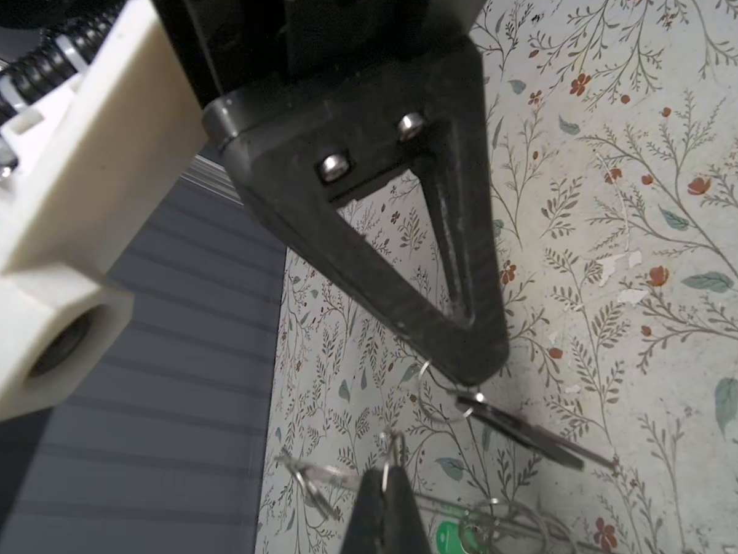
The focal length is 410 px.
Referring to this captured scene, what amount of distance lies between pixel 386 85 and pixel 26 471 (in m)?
0.61

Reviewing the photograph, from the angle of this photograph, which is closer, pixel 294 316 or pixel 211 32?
pixel 211 32

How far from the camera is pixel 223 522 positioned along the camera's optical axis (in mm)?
594

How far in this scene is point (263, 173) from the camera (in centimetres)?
8.9

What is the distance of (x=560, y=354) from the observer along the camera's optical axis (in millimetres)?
289

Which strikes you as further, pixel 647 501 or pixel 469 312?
pixel 647 501

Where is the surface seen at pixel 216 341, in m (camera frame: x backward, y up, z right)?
(-0.701, -0.098, -0.252)

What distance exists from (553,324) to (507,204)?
4.67 inches

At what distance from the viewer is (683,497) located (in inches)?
8.33

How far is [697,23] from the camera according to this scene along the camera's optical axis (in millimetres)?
274

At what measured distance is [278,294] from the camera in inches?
32.39

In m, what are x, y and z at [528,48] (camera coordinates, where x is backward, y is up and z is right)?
(-0.411, 0.221, 0.165)

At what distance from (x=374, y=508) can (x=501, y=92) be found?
1.431 feet

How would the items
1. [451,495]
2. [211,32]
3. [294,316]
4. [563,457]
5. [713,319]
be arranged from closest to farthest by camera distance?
[211,32], [713,319], [563,457], [451,495], [294,316]

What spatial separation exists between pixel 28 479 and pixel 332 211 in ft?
1.95

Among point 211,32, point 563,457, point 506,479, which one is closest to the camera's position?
point 211,32

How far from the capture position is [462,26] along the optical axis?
0.312 ft

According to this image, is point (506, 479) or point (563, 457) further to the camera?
point (506, 479)

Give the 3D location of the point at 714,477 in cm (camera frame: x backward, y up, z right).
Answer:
(-20.4, -9.2, 17.1)

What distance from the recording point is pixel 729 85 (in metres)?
0.25

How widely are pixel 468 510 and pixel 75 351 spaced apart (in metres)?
0.29

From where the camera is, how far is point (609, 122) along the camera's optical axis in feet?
1.01

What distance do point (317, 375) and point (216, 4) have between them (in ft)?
1.73
